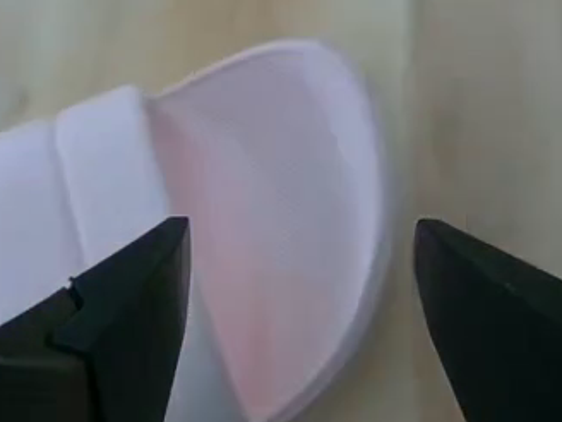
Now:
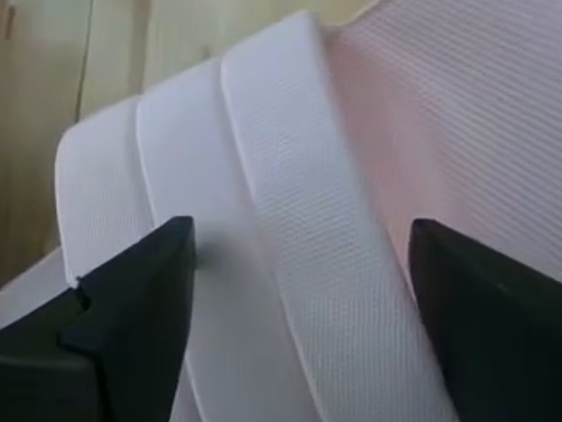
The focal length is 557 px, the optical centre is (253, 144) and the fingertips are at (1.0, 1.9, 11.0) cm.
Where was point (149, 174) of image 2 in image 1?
out of view
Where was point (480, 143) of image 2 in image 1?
[260, 209]
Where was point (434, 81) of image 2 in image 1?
[229, 154]
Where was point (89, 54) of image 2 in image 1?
out of view
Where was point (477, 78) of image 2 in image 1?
[260, 156]
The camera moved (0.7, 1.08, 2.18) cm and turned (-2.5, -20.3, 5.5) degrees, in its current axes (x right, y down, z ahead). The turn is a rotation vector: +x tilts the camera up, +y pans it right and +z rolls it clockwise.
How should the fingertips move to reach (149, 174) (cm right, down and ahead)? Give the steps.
Match in image 1: out of view, so can't triangulate
Depth: about 12.2 cm
Right of the camera = (x - centre x) * depth / focal length = (149 - 253) * 12.2 / 557 = -2.3 cm
Down from the camera = (y - centre y) * depth / focal length = (174 - 144) * 12.2 / 557 = 0.7 cm
Offset = (right, down, depth) - fingertips = (-2.3, 0.7, 12.2) - (1.0, 1.9, 11.0) = (-3.3, -1.2, 1.2) cm
Between the fingers? no
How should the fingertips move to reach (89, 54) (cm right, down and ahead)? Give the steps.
Match in image 1: out of view, so can't triangulate
Depth: about 25.6 cm
Right of the camera = (x - centre x) * depth / focal length = (89 - 253) * 25.6 / 557 = -7.5 cm
Down from the camera = (y - centre y) * depth / focal length = (54 - 144) * 25.6 / 557 = -4.1 cm
Offset = (right, down, depth) - fingertips = (-7.5, -4.1, 25.6) - (1.0, 1.9, 11.0) = (-8.5, -6.0, 14.6) cm
Between the fingers? no
